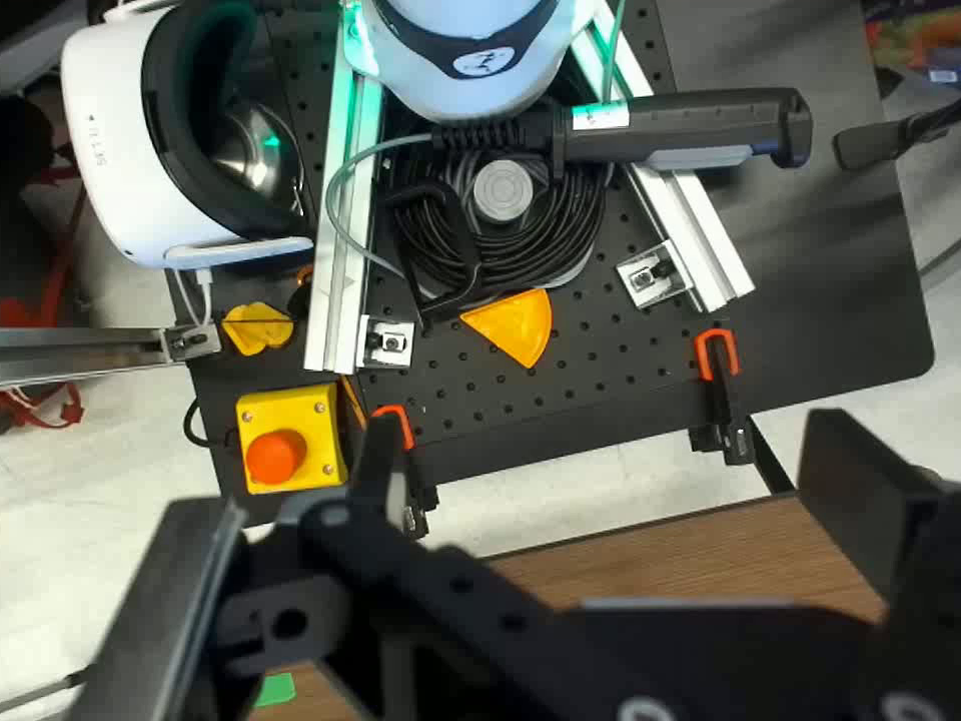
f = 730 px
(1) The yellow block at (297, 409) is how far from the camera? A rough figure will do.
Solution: Around 0.57 metres.
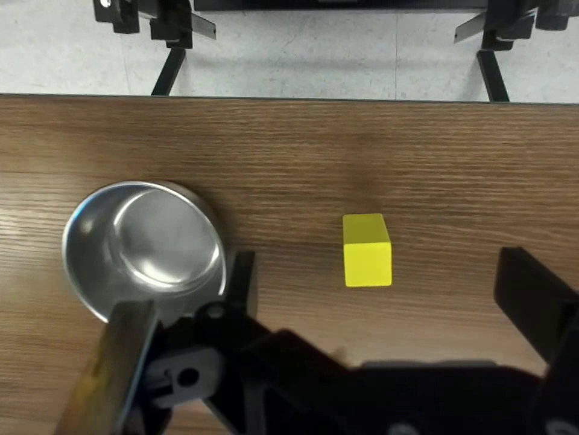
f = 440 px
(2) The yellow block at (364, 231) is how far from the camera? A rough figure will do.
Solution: Around 0.30 metres.
